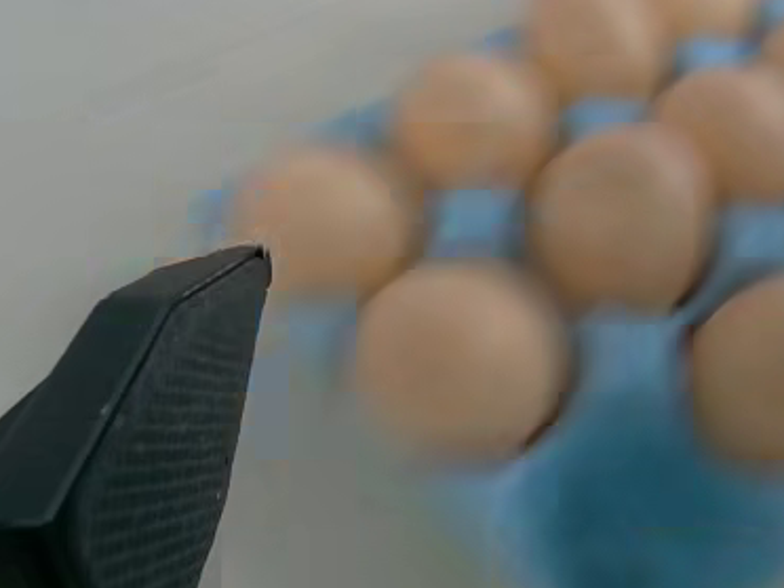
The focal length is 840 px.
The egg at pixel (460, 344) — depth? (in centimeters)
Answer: About 14.7 cm.
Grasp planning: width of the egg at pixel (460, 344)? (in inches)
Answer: 1.6 in
